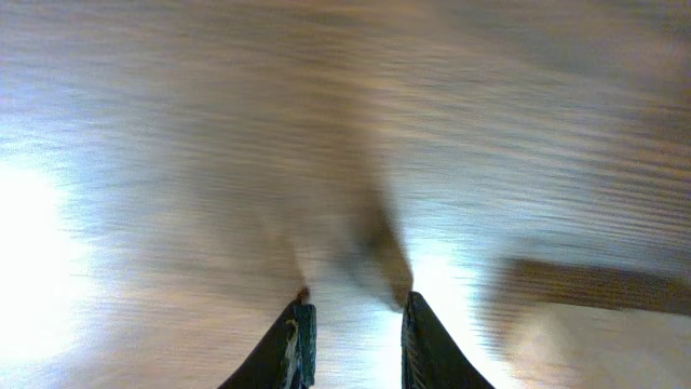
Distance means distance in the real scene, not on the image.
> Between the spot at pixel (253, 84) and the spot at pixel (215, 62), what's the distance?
around 0.008 metres
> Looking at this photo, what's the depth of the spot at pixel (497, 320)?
around 0.107 metres
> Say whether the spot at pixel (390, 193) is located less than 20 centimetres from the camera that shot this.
yes
